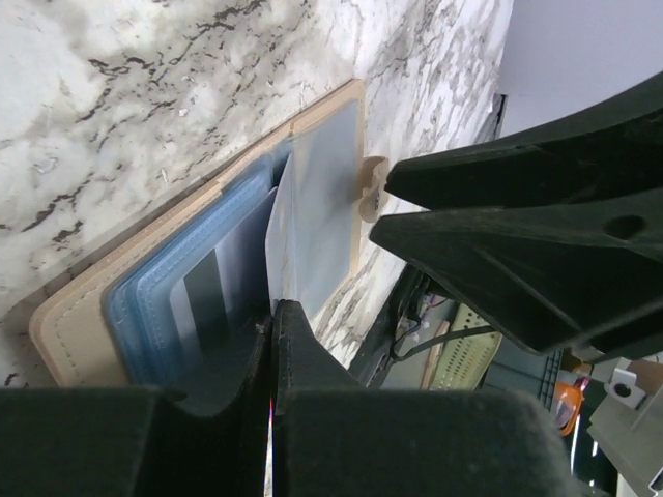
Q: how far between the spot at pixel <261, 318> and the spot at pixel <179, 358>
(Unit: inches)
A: Best guess: 1.0 in.
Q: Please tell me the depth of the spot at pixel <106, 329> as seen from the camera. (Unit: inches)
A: Roughly 3.7 in.
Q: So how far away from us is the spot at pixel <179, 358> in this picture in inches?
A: Roughly 4.6 in from the viewpoint.
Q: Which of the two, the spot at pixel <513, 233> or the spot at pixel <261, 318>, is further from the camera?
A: The spot at pixel <513, 233> is the farther one.
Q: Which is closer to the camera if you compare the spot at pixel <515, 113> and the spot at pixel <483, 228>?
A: The spot at pixel <483, 228> is closer.
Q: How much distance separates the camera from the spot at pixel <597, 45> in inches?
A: The camera is 21.7 in from the spot at pixel <597, 45>.
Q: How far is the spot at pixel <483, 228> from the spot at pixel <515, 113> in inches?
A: Somewhere around 22.3 in.
